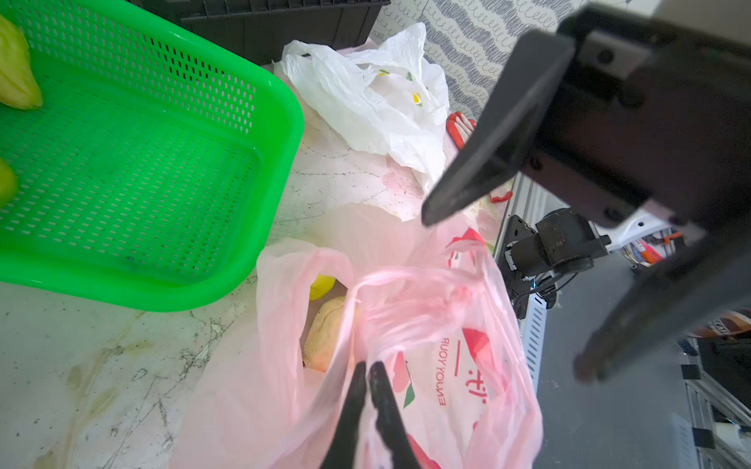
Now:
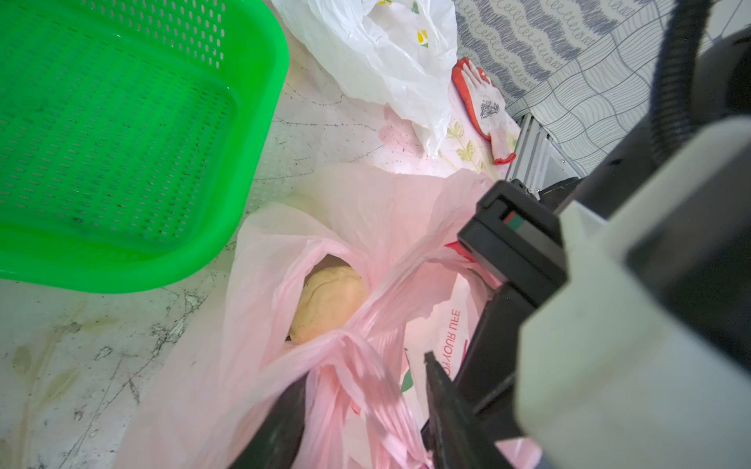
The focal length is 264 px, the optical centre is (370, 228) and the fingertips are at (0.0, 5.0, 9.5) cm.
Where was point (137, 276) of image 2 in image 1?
[179, 298]
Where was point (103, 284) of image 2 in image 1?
[151, 304]
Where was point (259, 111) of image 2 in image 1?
[279, 165]
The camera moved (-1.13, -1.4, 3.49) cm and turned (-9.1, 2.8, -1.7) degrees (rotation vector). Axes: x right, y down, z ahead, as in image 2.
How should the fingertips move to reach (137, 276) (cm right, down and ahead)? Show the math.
Same point in image 1: (179, 298)
Lens distortion: small
Without the rotation = (179, 298) rotated by (9.1, -2.8, 1.7) degrees = (163, 250)
Shift in x = 163 - 137 = 26 px
Pixels from centre = 163 - 370 = -207 px
Depth = (focal length * move right - pixels from centre * move ahead) / shift = (264 * (-1.13) - (-207) * 3.49) / 26 = (-298.32 - (-722.43)) / 26 = 424.11 / 26 = 16.3 cm
Right of the camera: about -14.4 cm
Down from the camera: about 2.8 cm
Offset = (right, down, depth) - fingertips = (-14.4, 2.8, 16.3) - (0.0, 5.0, 9.5) = (-14.4, -2.2, 6.8) cm
Is that point where the fingertips would close? no
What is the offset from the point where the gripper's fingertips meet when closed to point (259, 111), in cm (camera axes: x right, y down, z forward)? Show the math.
Same point in image 1: (279, 165)
Lens distortion: small
Without the rotation = (279, 165) rotated by (9.1, -2.8, 1.7) degrees = (262, 114)
Shift in x = 262 - 259 = 3 px, too small to triangulate
Estimated depth: about 22.1 cm
Right of the camera: about -9.3 cm
Down from the camera: about -9.2 cm
Offset = (right, down, depth) - fingertips = (-9.3, -9.2, 22.1) - (0.0, 5.0, 9.5) = (-9.3, -14.2, 12.6) cm
Is that point where the fingertips would close? no
